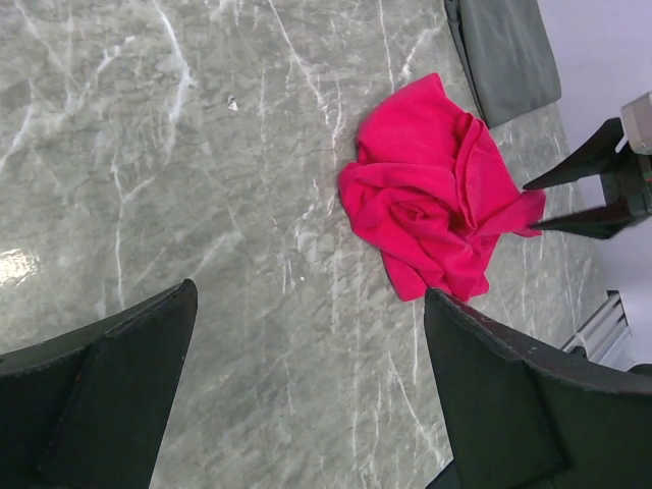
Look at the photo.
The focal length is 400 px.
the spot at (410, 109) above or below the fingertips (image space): above
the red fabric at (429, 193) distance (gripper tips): 9.9 in
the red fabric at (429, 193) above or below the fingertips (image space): above
